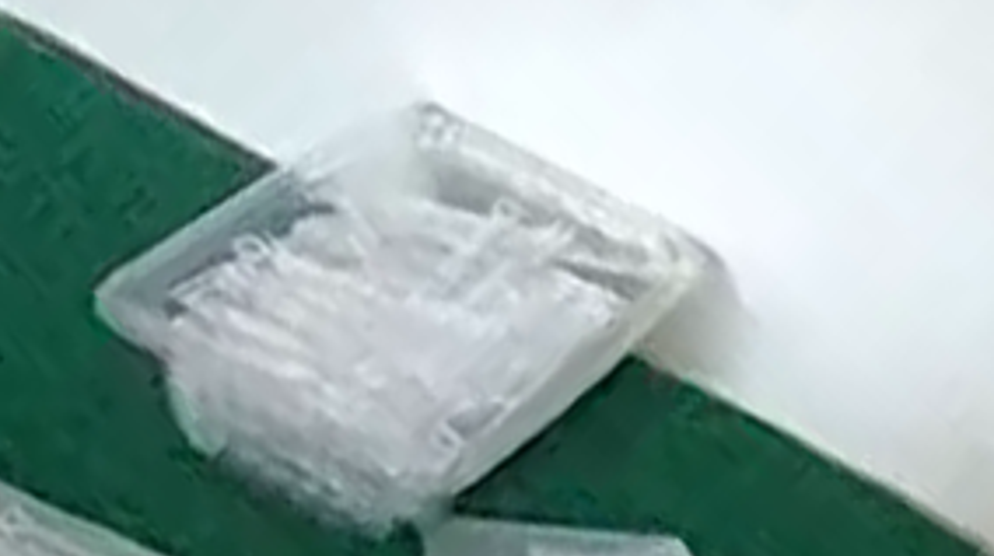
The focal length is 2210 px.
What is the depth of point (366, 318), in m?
0.69
